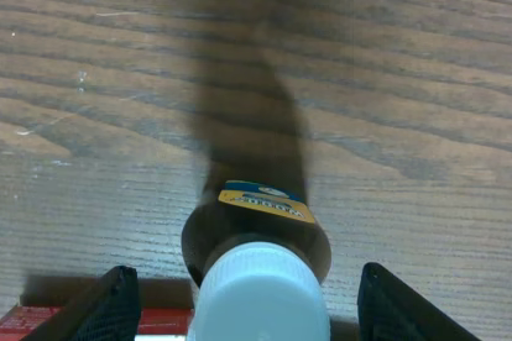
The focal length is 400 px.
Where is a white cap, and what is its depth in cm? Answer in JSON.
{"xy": [261, 316], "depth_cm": 8.1}
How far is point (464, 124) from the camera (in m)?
0.191
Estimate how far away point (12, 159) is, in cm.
19.5
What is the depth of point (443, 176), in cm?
19.2
